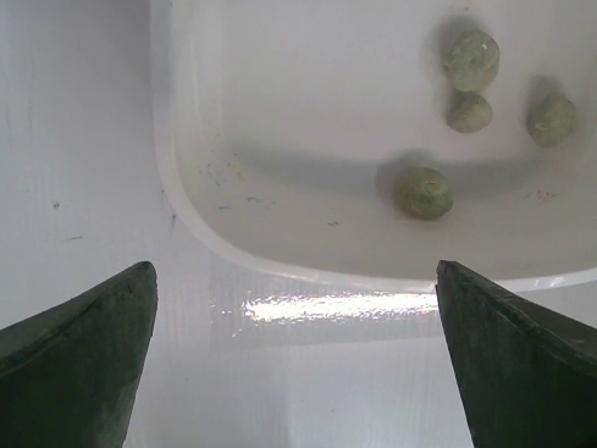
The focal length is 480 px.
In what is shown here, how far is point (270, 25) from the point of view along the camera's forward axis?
262 millimetres

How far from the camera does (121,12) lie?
0.249m

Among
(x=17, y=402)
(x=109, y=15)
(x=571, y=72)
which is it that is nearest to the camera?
(x=17, y=402)

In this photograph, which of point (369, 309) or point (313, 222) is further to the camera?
point (369, 309)

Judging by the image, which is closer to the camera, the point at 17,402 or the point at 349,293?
the point at 17,402

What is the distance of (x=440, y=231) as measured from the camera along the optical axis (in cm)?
29.4

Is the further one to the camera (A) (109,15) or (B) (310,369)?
(B) (310,369)

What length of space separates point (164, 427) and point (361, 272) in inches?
7.62

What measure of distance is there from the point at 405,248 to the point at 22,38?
0.778 feet

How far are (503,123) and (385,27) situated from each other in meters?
0.100

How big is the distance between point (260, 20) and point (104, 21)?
3.27 inches

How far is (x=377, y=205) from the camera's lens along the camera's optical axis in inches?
11.83

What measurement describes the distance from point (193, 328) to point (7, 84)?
176 millimetres

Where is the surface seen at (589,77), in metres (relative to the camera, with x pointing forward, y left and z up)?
(0.294, -0.183, 0.093)

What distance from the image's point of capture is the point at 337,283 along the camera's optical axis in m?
0.229

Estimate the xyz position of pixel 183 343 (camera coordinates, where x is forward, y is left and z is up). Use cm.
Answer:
(31.1, 7.5, -7.8)

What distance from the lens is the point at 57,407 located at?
0.296 feet

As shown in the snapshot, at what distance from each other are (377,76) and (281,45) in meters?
0.060

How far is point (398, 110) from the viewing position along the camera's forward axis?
0.288 metres

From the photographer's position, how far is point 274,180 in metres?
0.287

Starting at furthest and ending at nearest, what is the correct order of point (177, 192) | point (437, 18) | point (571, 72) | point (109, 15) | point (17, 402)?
point (571, 72) → point (437, 18) → point (109, 15) → point (177, 192) → point (17, 402)

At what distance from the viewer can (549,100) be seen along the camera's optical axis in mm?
289

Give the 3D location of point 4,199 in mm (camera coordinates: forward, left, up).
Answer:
(267, 166, 14)
